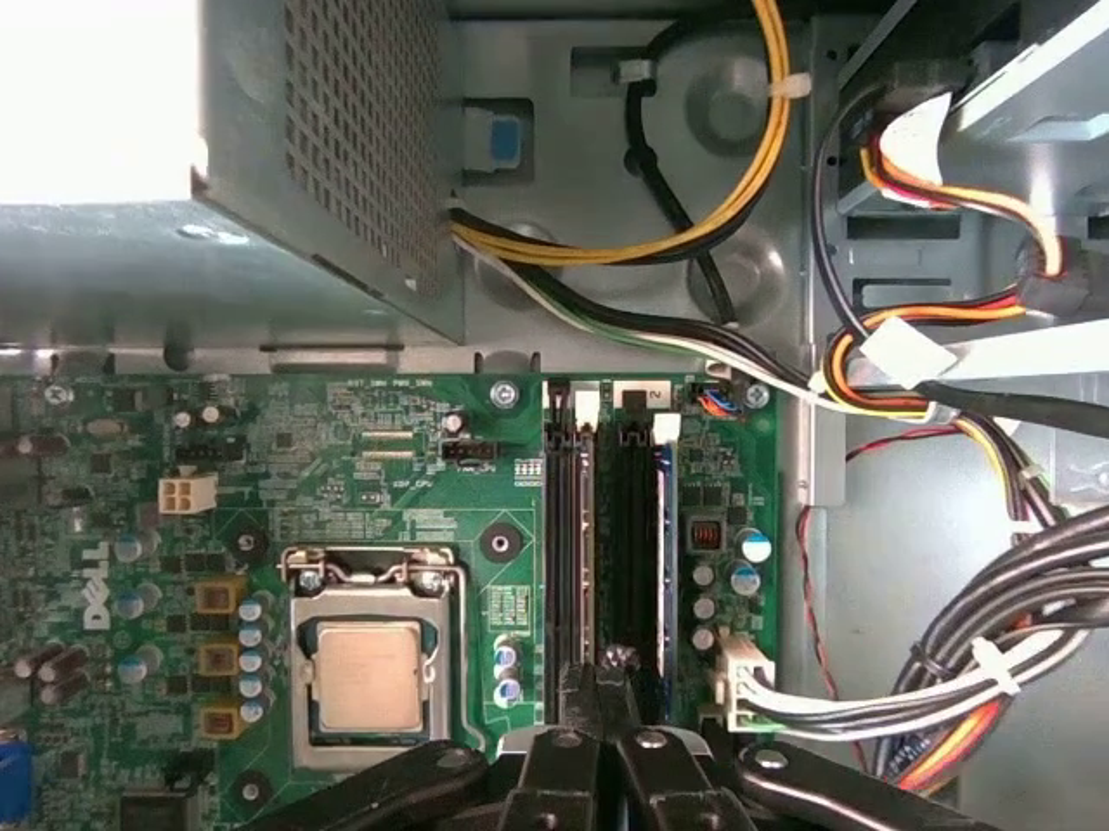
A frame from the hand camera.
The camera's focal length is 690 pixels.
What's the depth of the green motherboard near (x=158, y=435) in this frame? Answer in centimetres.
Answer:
20.2 centimetres
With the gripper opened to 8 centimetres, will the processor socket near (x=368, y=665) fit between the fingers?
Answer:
yes
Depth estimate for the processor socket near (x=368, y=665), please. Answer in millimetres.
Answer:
196 millimetres
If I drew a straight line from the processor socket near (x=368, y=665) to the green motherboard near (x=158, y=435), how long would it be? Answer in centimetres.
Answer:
9.2 centimetres
